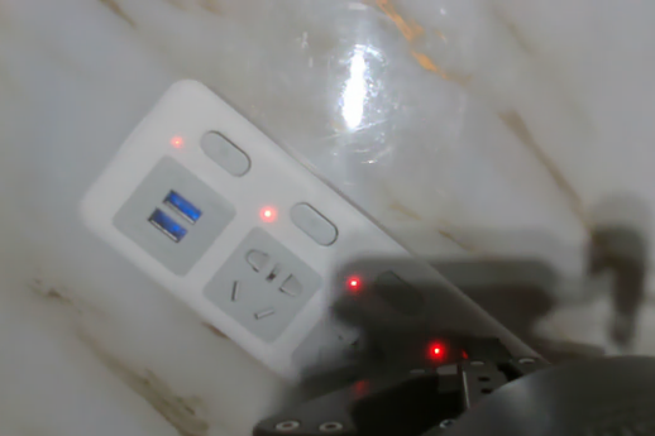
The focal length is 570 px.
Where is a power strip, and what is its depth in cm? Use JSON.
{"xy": [206, 204], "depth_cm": 21.7}
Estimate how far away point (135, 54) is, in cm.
24.0
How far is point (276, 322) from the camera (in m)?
0.221
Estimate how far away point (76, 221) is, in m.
0.243
